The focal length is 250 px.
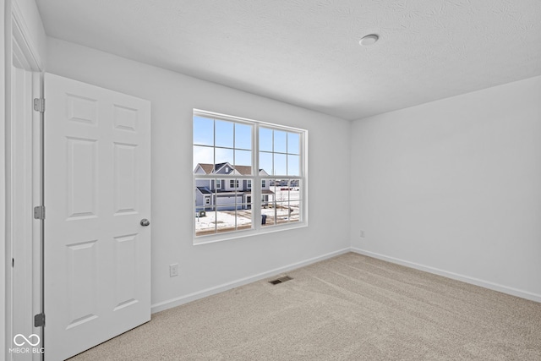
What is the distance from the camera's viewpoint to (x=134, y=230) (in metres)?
2.26

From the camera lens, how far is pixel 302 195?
13.4ft

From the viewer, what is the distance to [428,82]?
296 cm

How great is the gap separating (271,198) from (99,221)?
2209mm

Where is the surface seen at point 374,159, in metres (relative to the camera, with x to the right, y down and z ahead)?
(1.79, -0.37, 4.39)

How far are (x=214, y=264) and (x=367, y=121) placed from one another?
11.4 feet

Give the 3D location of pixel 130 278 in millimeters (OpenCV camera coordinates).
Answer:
(-1235, 866, 2238)

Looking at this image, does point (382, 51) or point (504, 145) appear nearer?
point (382, 51)

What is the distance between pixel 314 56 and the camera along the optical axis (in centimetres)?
237

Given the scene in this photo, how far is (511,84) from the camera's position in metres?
2.97

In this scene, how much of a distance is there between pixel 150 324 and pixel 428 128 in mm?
4219

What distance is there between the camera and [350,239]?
4.75m

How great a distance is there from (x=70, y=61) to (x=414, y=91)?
3.72 metres

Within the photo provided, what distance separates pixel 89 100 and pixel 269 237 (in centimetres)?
254

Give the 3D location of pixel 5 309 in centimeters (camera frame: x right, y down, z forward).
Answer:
(-120, 59, 115)

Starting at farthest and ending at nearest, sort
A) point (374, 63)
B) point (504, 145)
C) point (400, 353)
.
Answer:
point (504, 145) → point (374, 63) → point (400, 353)

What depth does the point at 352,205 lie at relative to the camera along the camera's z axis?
4.72 meters

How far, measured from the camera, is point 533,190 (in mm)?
2842

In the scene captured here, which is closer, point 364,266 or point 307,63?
point 307,63

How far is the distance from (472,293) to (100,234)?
3978 mm

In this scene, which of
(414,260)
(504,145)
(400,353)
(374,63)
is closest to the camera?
(400,353)

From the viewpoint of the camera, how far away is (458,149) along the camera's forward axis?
341 cm

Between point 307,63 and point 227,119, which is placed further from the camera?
point 227,119
